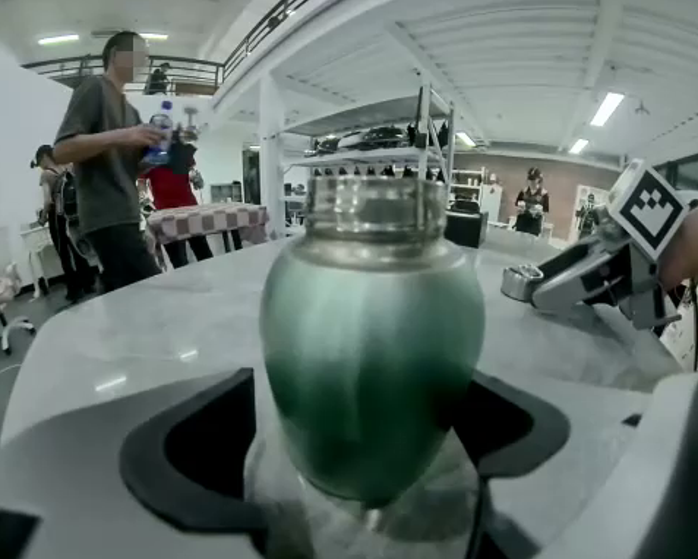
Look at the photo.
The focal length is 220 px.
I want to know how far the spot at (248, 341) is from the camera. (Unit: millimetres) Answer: 174 millimetres
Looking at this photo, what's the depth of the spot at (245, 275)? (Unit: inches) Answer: 11.9 inches
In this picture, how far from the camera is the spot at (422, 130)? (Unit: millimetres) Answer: 1231 millimetres
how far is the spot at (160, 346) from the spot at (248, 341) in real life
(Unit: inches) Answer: 3.2 inches
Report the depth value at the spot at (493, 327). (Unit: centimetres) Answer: 18.5 centimetres
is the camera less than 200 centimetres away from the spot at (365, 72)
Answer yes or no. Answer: No
